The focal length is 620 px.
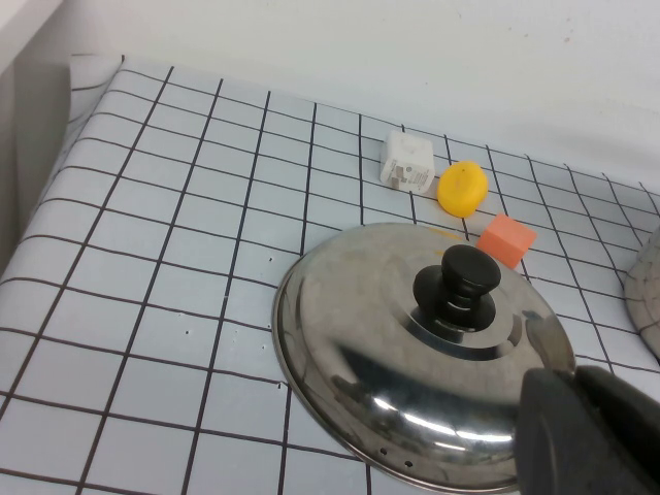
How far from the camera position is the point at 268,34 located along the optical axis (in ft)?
2.016

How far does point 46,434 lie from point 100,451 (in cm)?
2.8

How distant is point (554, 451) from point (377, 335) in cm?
27.8

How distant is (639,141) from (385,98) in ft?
0.963

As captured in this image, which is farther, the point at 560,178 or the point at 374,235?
the point at 560,178

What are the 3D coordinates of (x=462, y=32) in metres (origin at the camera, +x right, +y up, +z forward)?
(0.134, 0.221, 0.618)

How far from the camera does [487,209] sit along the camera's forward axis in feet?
1.938

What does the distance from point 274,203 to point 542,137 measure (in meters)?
0.352

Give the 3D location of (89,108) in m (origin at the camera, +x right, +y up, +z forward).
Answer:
(-0.222, 0.139, 0.587)

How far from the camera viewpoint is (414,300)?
0.382 metres

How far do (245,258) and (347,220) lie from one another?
106 mm

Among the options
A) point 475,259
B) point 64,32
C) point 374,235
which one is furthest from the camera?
point 64,32

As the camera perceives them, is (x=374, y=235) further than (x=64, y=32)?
No

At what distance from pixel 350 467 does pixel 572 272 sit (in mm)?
307

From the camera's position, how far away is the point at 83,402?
12.97 inches

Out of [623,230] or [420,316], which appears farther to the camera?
[623,230]

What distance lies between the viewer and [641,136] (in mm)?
698

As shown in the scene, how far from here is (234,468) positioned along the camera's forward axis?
326mm

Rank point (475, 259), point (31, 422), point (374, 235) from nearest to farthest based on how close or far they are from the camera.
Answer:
point (31, 422)
point (475, 259)
point (374, 235)

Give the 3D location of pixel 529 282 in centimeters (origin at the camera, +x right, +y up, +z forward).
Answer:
(17.0, -2.1, 52.2)

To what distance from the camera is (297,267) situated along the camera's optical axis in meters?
0.438

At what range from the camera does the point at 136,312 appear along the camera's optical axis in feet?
1.260

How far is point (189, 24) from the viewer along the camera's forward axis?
607 mm
